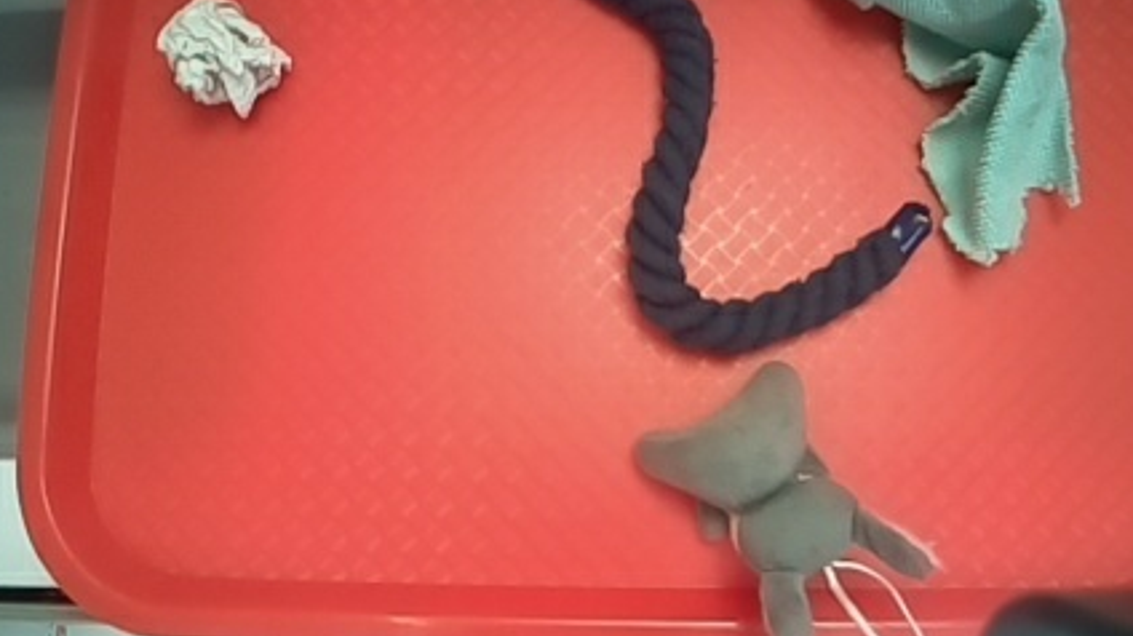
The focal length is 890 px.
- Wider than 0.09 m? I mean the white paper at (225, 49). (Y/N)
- N.
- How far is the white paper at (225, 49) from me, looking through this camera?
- The camera depth at the white paper at (225, 49) is 0.283 m.
